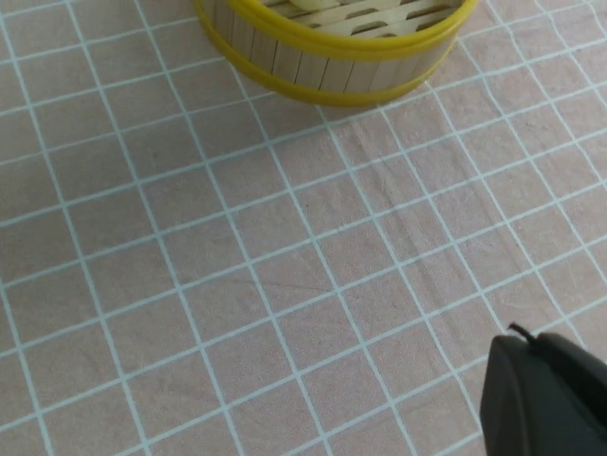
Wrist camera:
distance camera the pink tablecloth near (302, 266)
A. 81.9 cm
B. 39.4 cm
B
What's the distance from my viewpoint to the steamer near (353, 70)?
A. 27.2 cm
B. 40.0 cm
B
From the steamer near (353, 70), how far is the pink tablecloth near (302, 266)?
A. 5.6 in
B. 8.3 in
A
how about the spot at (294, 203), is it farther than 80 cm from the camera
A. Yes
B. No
B
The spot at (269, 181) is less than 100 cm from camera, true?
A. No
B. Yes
B
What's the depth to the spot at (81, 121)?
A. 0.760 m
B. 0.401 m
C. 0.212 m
B
